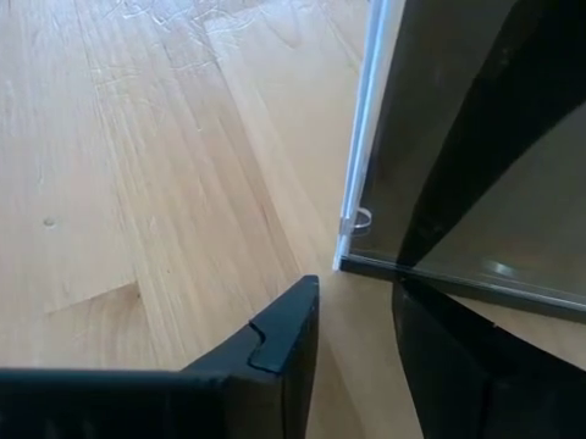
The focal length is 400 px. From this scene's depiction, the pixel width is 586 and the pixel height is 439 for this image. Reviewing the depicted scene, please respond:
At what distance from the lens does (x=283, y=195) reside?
13.0cm

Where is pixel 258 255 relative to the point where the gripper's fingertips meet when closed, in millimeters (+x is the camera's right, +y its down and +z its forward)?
(-25, -9, 13)

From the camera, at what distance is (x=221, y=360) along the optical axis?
0.200 feet

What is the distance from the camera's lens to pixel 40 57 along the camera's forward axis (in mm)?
156

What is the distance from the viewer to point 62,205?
0.431ft

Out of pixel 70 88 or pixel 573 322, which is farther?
pixel 70 88

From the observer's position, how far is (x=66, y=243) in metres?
0.13

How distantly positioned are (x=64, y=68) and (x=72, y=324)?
0.325 ft

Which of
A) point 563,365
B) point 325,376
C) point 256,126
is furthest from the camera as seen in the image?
point 256,126

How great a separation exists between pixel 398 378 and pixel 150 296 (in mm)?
75

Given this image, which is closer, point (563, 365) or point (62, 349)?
point (563, 365)

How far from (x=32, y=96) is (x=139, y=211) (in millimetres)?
66

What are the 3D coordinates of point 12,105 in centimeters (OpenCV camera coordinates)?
(-10.2, -4.2, 14.8)

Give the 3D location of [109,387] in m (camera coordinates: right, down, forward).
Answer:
(-0.016, 0.015, 0.035)

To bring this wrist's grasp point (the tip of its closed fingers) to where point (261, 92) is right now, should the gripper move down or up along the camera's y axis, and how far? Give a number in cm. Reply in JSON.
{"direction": "up", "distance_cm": 6.7}

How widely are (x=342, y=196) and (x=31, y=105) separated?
11.9 centimetres

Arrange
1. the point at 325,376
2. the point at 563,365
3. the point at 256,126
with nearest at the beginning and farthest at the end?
the point at 563,365, the point at 325,376, the point at 256,126

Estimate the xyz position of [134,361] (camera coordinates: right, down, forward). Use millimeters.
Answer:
(-44, 40, 111)

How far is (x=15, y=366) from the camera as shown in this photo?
0.11 m

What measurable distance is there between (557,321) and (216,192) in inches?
4.36

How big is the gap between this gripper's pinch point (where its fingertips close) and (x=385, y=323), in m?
0.01

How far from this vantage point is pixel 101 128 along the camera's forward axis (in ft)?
0.47

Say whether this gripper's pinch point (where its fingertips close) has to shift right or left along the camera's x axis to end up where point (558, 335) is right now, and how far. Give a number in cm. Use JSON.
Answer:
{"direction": "right", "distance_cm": 6.1}

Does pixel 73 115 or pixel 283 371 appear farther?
pixel 73 115

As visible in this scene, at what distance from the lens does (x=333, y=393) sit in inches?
4.13

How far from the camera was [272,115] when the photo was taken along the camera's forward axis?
0.14 metres
